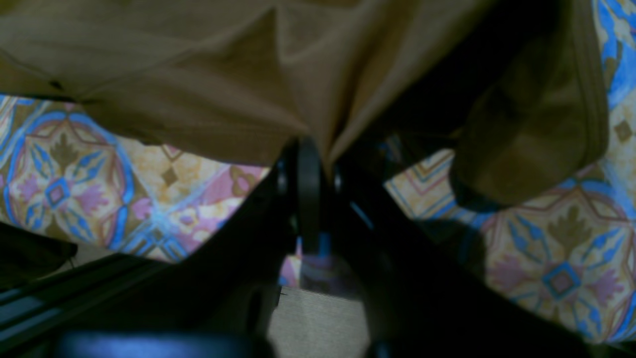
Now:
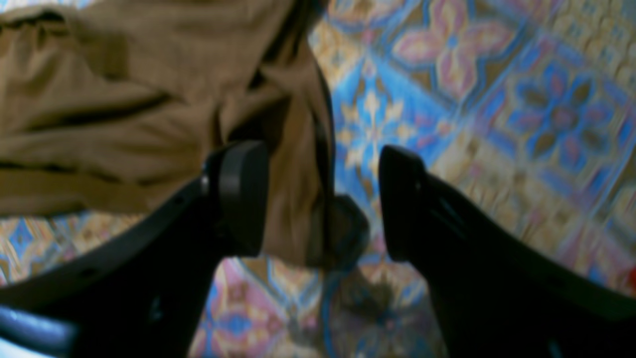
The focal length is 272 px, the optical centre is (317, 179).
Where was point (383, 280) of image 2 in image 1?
[571, 220]
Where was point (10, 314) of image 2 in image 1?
moved
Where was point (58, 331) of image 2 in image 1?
moved
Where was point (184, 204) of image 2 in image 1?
on the gripper
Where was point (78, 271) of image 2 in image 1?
on the gripper
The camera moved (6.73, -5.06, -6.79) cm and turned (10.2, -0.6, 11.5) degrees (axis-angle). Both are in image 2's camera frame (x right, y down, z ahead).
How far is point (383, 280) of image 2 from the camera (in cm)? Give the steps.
Match in image 1: (571, 220)
Lens distortion: small
Corrected for the turn = (571, 220) rotated by (-10.2, 0.6, -11.5) degrees = (591, 217)
Disparity in x = 591 - 383 = 208 px
Pixels from centre = 591 - 317 = 274 px
Depth = (focal length × move right - pixels from centre × move ahead) / disparity = (272 × 6.73 - 274 × (-6.79)) / 208 = (1830.56 - (-1860.46)) / 208 = 3691.02 / 208 = 17.7 cm
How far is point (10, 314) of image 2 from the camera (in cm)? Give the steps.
Match in image 1: it moved, so can't triangulate
Depth by eye ≈ 4.2 cm
